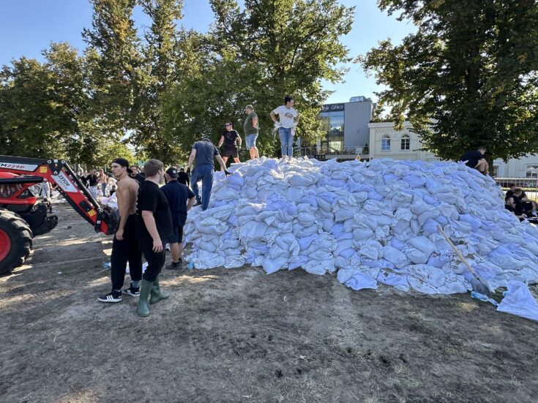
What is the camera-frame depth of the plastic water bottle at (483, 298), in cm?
408.2
